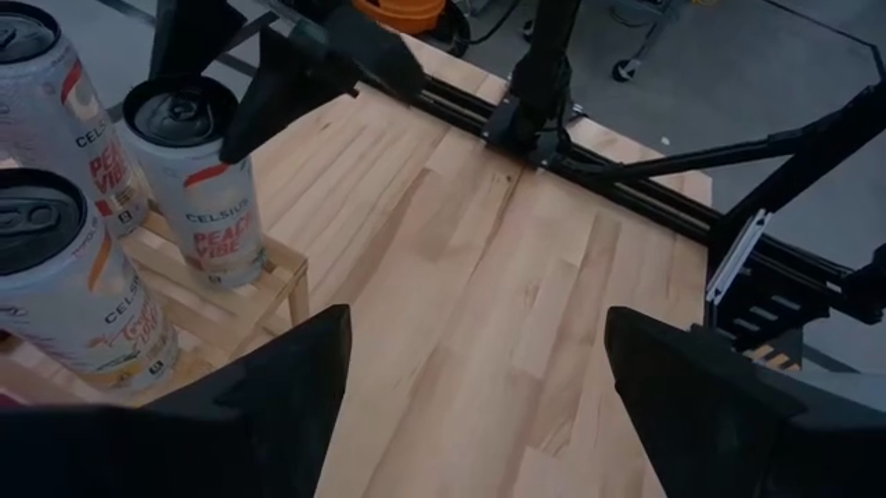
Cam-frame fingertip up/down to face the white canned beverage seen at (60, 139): up
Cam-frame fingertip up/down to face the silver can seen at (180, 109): up
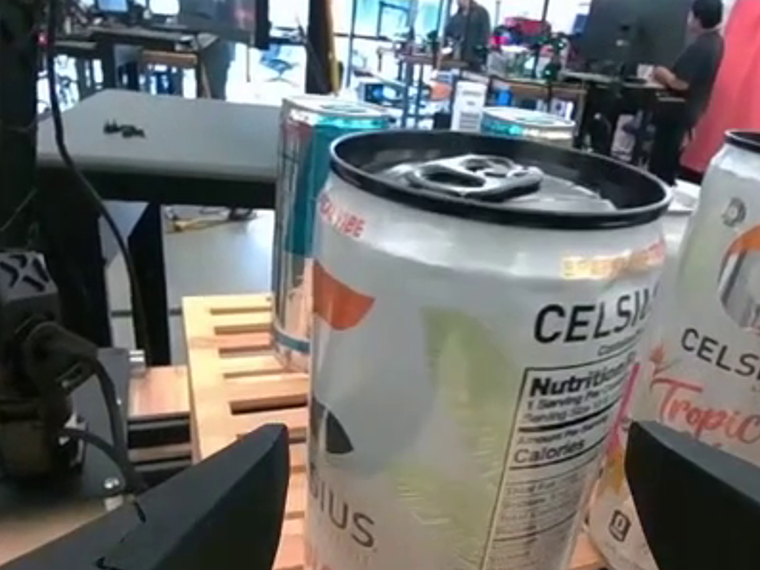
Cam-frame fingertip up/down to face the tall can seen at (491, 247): up
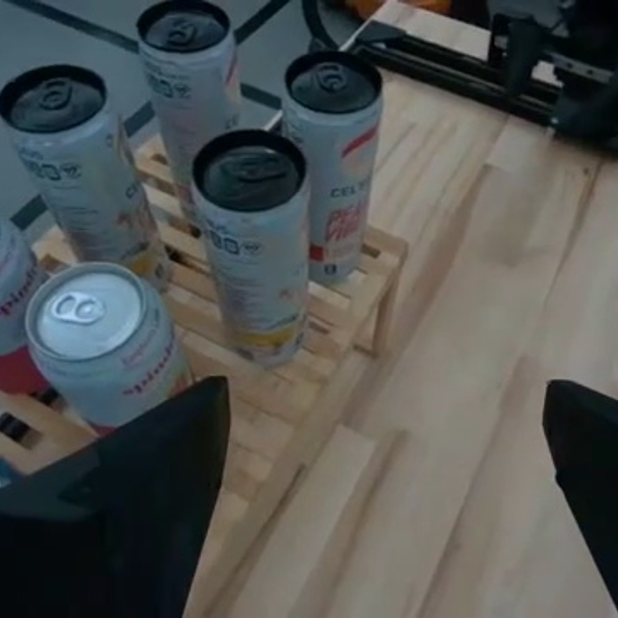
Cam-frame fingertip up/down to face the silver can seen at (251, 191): up
